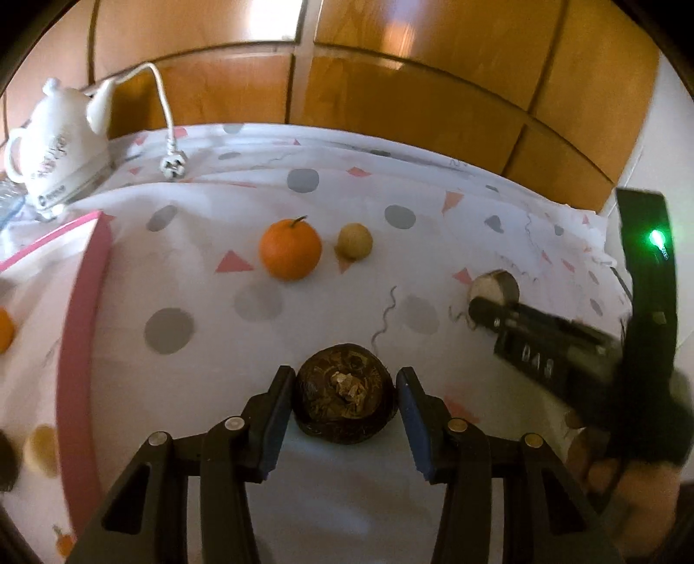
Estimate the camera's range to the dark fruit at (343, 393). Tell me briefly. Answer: Looks like 9.7 cm.
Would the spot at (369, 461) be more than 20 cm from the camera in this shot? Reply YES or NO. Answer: NO
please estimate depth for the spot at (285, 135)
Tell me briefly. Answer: Somewhere near 31.0 cm.
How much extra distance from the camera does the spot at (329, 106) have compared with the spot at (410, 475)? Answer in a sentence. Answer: The spot at (329, 106) is farther by 20.3 cm.
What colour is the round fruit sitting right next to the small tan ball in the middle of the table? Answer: Orange
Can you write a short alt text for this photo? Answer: A black two-fingered gripper holds a dark round fruit above a table covered with a patterned white cloth.
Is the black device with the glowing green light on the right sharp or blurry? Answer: Somewhat blurry
